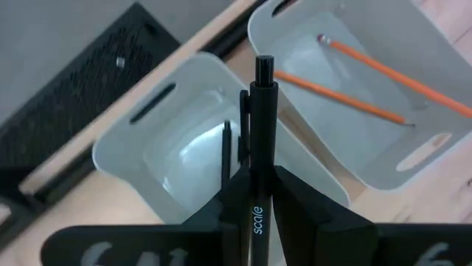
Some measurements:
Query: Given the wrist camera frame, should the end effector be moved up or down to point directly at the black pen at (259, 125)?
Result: up
